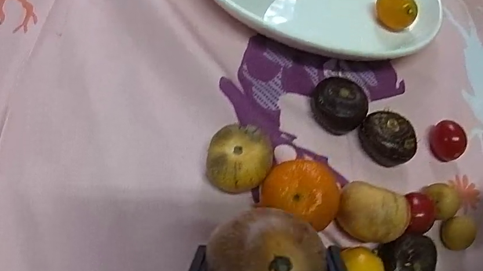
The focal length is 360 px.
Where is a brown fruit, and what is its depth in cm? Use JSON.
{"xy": [267, 268], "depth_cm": 9.7}
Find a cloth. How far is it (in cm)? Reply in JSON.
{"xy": [64, 144], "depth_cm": 20.5}
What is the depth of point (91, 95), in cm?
22.2
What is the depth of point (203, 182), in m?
0.219
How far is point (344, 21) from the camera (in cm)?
29.6
